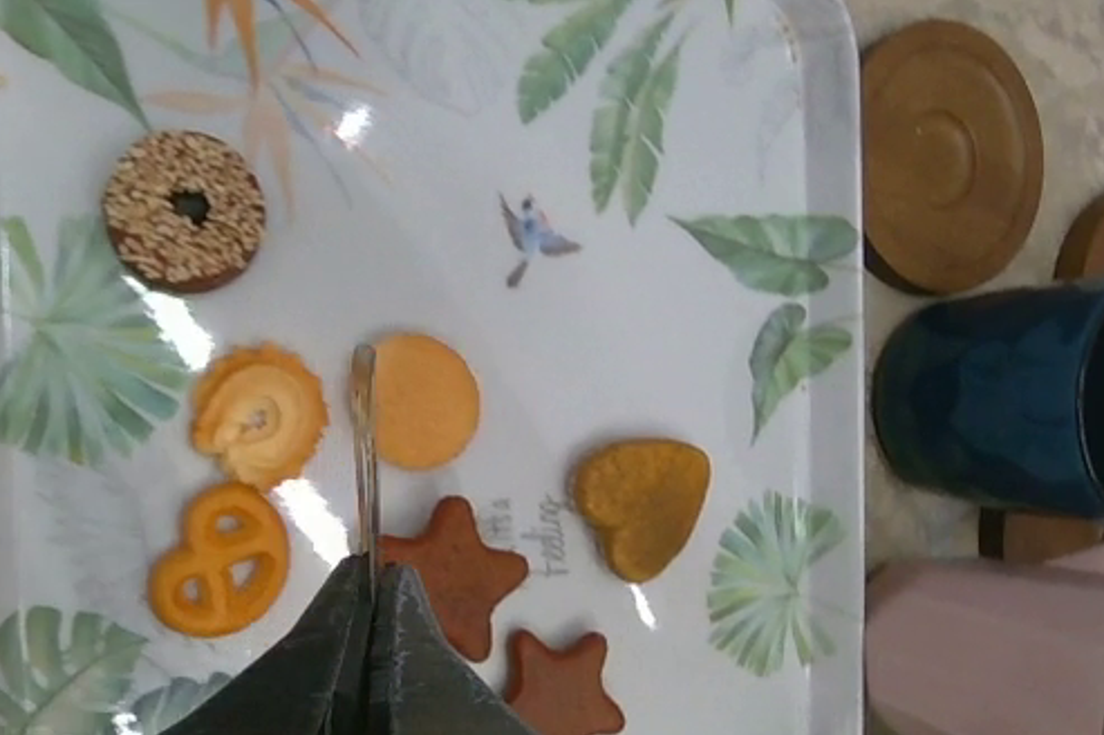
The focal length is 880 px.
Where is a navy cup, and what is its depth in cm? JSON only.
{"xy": [1002, 386], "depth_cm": 30.0}
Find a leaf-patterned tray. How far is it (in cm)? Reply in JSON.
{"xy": [464, 79], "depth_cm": 28.4}
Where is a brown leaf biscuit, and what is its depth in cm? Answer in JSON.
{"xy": [469, 577], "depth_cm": 26.9}
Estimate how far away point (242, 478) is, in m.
0.26
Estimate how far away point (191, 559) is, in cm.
25.3
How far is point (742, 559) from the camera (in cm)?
32.8
